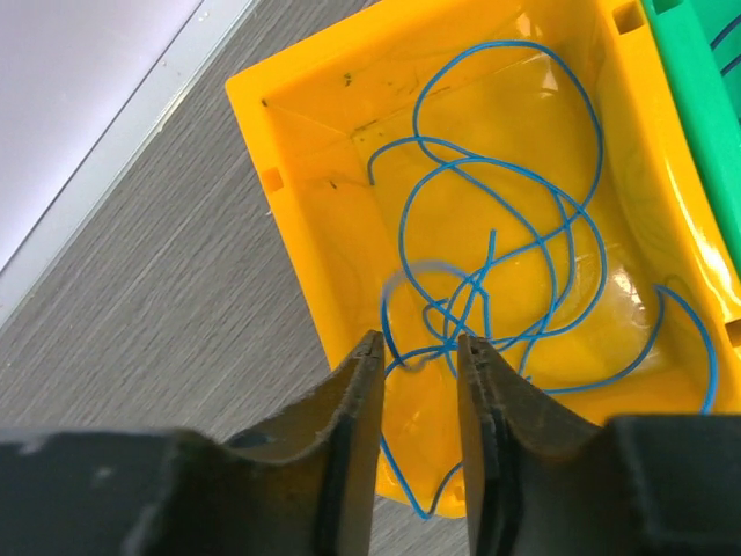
Prompt: If one arm comes in from the left edge of the photo and another from the right, which arm is farther from the green bin located at x=734, y=198, left or right?
Response: Left

Prompt: Scanning the photo from its right edge to its left, does the centre come before or after the green bin located at x=734, y=198?
Response: After

